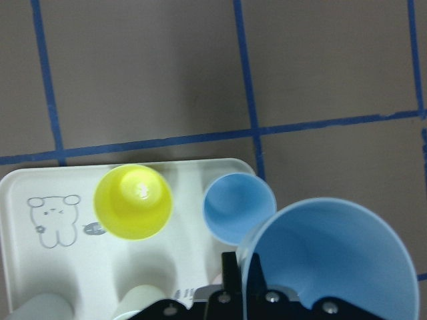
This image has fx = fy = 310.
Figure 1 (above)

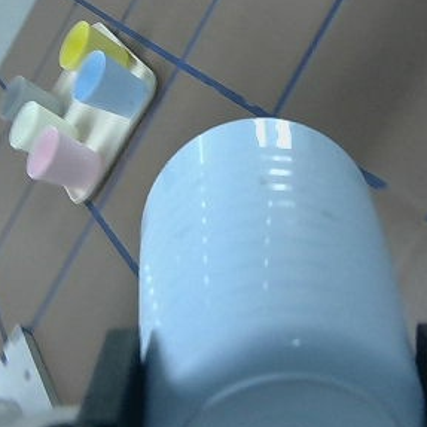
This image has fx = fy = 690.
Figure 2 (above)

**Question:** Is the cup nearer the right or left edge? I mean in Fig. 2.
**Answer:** Left

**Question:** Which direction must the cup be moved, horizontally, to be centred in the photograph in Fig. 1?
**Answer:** Right

